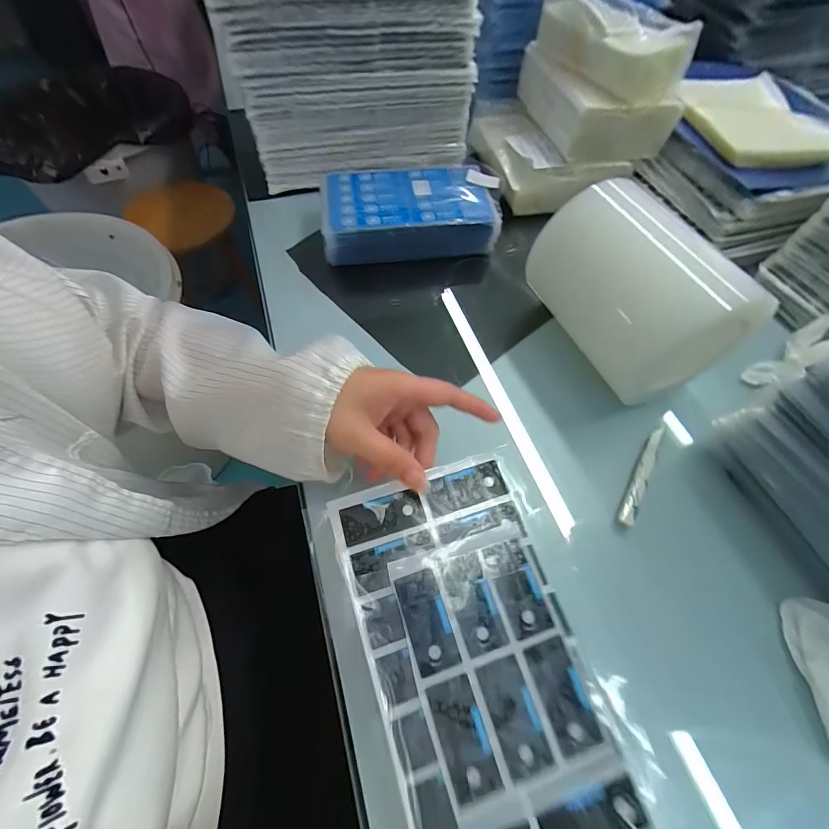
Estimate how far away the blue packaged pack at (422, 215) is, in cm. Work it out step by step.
Opposite edges: (321, 220), (499, 208)
Actual size: about 21.8 cm
Size in the image = sqrt((499 - 321)^2 + (220 - 208)^2) = 178 px
Focal length: about 390 px
Depth = focal length * actual size / size in the image = 390 * 21.8 / 178 = 47.8 cm
